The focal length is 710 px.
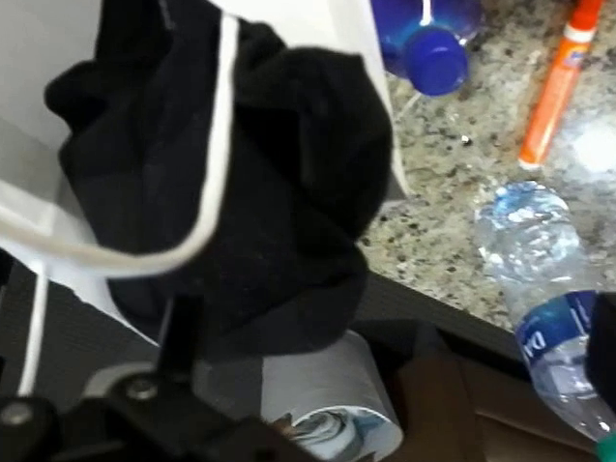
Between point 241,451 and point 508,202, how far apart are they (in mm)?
447

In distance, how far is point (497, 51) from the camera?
1.443ft

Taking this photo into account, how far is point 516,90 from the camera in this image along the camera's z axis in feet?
1.509

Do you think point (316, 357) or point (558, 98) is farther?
point (316, 357)

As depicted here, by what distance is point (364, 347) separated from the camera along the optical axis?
2196 mm

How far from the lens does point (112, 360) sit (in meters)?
2.160

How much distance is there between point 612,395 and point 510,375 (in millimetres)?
2319

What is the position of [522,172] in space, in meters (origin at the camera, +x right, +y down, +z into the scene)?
(0.150, -0.041, 0.508)

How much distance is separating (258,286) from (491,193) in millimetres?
362

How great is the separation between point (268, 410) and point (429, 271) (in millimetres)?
1554

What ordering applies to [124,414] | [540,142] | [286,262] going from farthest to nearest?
1. [540,142]
2. [286,262]
3. [124,414]

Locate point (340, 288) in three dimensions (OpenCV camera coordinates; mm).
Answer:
(9, 16, 193)

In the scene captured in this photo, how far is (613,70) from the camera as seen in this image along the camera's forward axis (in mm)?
458

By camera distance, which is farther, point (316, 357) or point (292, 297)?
point (316, 357)

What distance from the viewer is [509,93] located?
46.2 cm

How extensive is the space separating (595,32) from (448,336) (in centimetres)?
189.0

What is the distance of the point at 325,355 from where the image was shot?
205.8cm

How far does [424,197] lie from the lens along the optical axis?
51.8 cm

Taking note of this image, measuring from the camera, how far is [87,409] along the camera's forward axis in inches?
4.52

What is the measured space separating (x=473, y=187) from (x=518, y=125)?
5.7cm

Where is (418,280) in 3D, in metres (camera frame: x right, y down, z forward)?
(0.089, 0.041, 0.581)

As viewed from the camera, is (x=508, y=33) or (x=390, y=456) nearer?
(x=508, y=33)

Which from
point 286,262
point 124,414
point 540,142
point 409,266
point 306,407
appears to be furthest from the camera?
point 306,407
